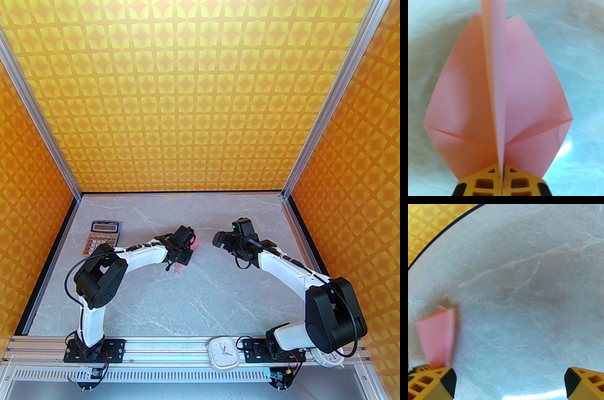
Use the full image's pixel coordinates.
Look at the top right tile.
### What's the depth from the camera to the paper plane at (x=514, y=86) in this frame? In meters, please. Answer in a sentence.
It's roughly 0.099 metres from the lens.

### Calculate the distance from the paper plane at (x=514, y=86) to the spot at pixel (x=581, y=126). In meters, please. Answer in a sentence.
My estimate is 0.083 metres.

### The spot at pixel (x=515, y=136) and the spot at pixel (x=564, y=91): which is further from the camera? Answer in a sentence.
The spot at pixel (x=564, y=91) sits farther back.

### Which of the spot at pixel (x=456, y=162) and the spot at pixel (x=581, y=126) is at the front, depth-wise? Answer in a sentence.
The spot at pixel (x=456, y=162) is closer to the camera.

